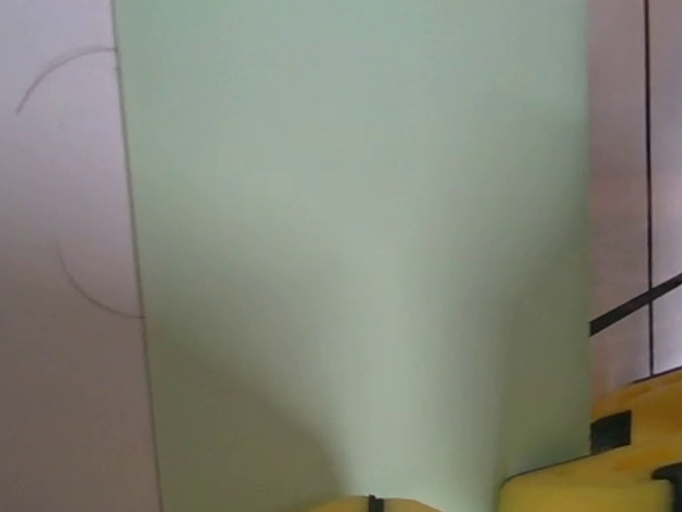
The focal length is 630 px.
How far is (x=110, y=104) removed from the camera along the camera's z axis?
7.1 cm

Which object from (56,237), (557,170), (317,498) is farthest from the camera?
(557,170)

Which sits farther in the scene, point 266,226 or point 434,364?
point 434,364

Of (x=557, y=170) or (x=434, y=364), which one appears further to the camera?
(x=557, y=170)

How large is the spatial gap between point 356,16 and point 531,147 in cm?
5.4

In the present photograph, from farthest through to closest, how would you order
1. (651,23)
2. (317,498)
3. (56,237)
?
(651,23), (317,498), (56,237)

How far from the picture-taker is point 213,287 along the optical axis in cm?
8.0

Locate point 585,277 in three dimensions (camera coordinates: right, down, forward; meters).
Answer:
(0.061, 0.005, 0.153)

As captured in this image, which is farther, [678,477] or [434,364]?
[434,364]

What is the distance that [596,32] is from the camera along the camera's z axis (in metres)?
0.154

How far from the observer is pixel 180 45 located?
7.7 cm

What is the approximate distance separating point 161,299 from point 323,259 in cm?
2.6

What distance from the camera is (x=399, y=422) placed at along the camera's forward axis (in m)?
0.105

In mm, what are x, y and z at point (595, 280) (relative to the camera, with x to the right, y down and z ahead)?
(65, 6, 157)

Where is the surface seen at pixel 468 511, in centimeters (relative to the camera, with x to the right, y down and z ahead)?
(2.5, 5.0, 12.0)

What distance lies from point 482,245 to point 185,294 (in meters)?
0.064

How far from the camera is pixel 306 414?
0.091m

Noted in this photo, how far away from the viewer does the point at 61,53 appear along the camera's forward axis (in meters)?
0.067

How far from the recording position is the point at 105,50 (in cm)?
7.1

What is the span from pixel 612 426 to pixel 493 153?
76 millimetres

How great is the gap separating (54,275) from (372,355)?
0.166 ft

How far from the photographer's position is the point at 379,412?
10.2 cm

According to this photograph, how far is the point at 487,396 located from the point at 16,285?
0.090m
